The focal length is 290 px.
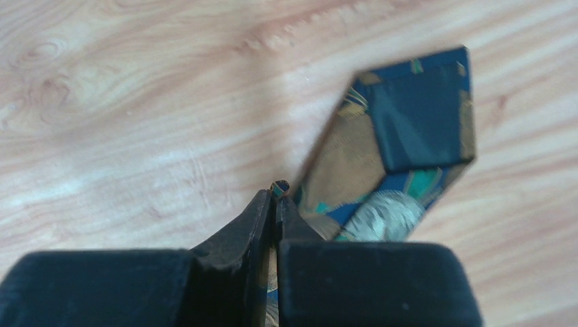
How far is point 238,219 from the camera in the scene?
103 millimetres

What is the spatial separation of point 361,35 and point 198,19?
77 millimetres

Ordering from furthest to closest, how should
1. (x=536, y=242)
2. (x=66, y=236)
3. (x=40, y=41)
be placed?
(x=536, y=242) → (x=66, y=236) → (x=40, y=41)

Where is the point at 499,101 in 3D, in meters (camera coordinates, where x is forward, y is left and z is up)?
(0.158, -0.117, 0.033)

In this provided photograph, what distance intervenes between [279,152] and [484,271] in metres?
0.16

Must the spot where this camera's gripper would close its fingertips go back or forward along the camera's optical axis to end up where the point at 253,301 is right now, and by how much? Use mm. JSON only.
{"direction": "back", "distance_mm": 82}

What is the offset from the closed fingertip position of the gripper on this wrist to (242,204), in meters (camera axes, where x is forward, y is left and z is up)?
(0.014, 0.019, -0.006)

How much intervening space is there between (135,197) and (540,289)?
27.1cm

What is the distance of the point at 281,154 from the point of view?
0.16 metres

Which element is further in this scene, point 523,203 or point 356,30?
point 523,203

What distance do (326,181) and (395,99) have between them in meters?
0.06

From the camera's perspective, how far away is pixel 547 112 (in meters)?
0.16

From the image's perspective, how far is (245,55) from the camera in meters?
0.14

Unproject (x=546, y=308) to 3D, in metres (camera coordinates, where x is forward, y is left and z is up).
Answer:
(0.208, -0.187, -0.105)

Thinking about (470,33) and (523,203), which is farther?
(523,203)

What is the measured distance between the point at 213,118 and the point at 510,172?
17.4 cm

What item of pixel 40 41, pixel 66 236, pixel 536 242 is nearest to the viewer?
pixel 40 41

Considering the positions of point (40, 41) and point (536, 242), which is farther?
point (536, 242)

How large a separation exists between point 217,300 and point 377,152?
12.8cm

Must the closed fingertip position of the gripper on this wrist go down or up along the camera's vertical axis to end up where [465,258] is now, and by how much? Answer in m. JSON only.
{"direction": "down", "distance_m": 0.045}

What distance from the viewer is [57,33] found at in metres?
0.13

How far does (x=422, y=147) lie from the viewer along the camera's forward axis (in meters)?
0.16

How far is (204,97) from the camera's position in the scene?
14.4 centimetres

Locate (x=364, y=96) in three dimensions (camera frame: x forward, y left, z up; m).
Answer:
(0.150, -0.041, 0.034)

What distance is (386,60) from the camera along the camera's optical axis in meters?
0.15

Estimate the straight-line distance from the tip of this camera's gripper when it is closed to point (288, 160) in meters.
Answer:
0.02

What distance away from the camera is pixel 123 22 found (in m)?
0.13
